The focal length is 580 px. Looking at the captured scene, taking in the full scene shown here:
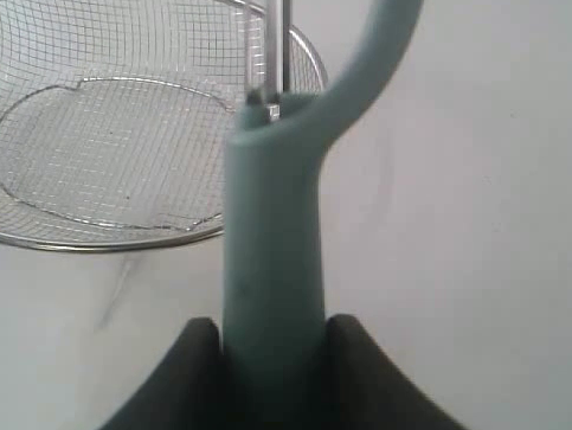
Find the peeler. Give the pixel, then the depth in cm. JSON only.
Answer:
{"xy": [270, 220], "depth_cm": 10.2}

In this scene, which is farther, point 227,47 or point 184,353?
point 227,47

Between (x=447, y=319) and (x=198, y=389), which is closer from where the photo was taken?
(x=198, y=389)

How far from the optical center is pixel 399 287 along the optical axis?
0.355 meters

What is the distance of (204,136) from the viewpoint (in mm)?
426

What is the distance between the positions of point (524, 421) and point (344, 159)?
0.192 m

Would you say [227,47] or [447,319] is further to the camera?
[227,47]

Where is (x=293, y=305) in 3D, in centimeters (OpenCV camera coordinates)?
(0.1, 1.6, 10.3)

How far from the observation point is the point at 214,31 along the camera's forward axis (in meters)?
0.428

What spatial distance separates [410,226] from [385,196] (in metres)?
0.027

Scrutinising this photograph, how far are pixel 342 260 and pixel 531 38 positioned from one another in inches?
8.96

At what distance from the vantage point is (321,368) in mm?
106

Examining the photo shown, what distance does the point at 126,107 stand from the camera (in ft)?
1.473

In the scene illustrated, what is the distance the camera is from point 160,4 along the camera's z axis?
0.434 meters

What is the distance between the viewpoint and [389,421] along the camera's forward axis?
0.079 meters

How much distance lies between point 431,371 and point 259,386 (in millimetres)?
248

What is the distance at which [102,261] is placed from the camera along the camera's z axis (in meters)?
0.382

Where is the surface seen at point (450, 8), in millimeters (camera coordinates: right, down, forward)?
(129, -162, 465)
